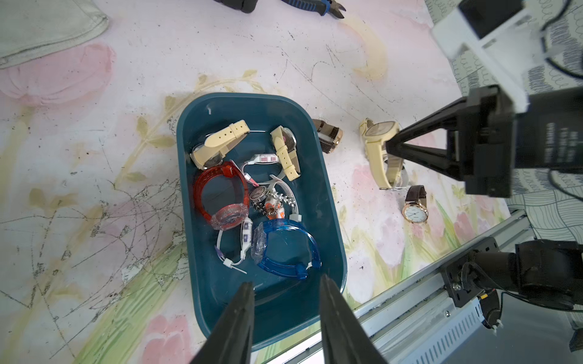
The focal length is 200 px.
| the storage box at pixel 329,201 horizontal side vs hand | Right |
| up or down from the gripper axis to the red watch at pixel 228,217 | Down |
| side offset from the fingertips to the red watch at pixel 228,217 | Left: 6.2 cm |
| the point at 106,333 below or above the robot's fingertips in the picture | Below |
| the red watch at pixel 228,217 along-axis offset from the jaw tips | 11.4 cm |
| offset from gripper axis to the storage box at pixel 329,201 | Right: 5.2 cm, then down: 5.2 cm |
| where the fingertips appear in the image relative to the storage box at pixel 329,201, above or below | Below |
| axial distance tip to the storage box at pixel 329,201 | 15.2 cm |
